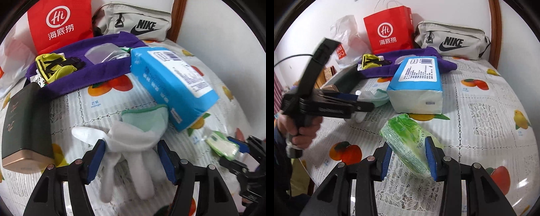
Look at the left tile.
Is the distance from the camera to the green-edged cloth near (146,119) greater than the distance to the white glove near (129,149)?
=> yes
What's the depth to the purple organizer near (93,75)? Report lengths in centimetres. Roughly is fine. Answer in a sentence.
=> The camera is separated from the purple organizer near (93,75) by 16 centimetres.
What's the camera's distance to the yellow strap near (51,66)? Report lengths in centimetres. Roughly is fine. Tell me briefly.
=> The depth of the yellow strap near (51,66) is 14 centimetres.
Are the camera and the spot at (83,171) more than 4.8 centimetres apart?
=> yes
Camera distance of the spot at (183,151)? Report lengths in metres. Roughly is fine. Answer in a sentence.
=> The distance between the lens and the spot at (183,151) is 0.13 metres.
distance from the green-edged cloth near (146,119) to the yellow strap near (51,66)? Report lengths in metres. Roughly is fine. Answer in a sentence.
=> The distance separating the green-edged cloth near (146,119) and the yellow strap near (51,66) is roughly 0.21 metres.
